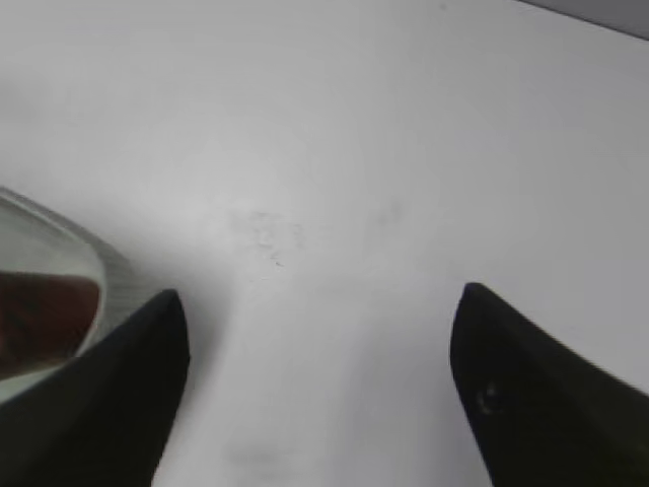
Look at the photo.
depth at the basket at (71, 249) - 414 millimetres
depth at the spot at pixel (67, 435) - 65 millimetres
depth at the spot at pixel (357, 103) - 436 millimetres
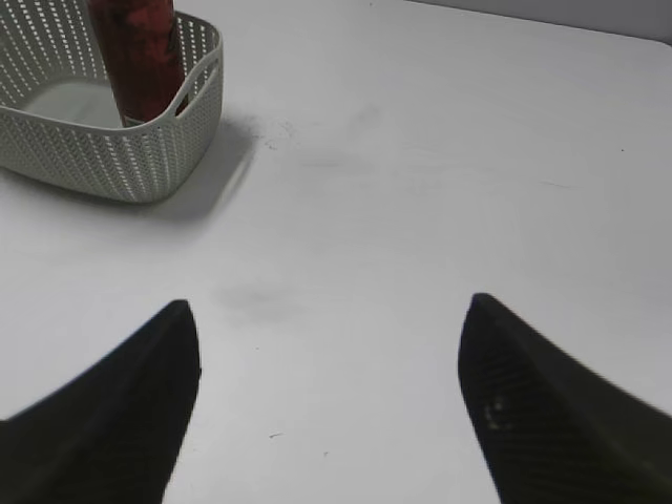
depth at the spot at pixel (568, 300) - 375 millimetres
depth at the spot at pixel (113, 195) - 393 millimetres
depth at the spot at pixel (32, 449) - 65 millimetres
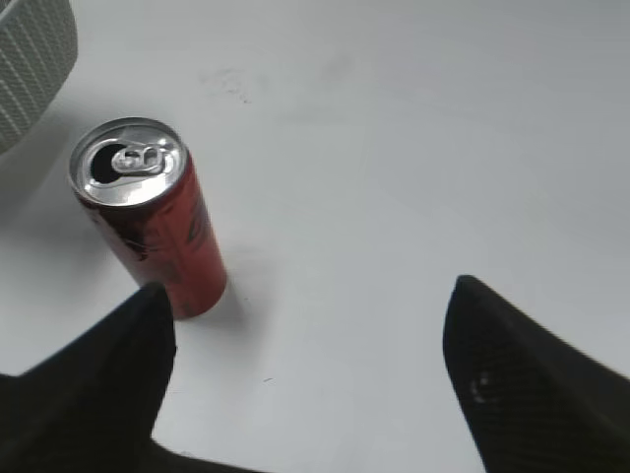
depth at the cola at (158, 222) - 229 millimetres
depth at the spot at pixel (147, 304) - 102 millimetres
depth at the spot at pixel (283, 400) - 301 millimetres
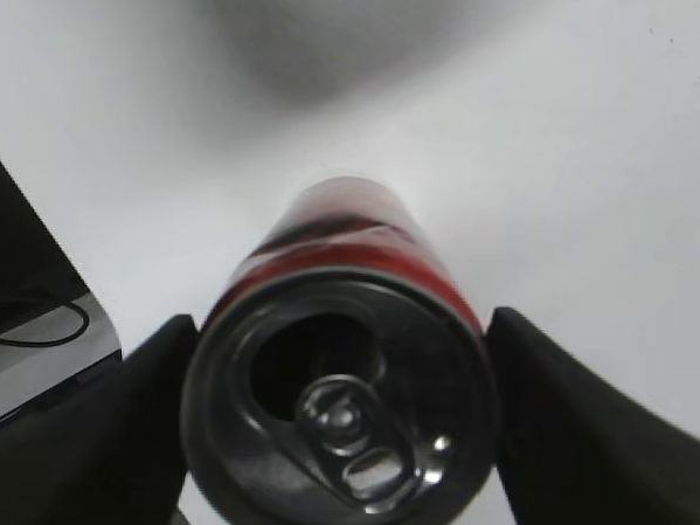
depth at the spot at pixel (683, 331) - 239 millimetres
depth at the spot at pixel (182, 178) - 229 millimetres
depth at the spot at pixel (327, 332) - 98 millimetres
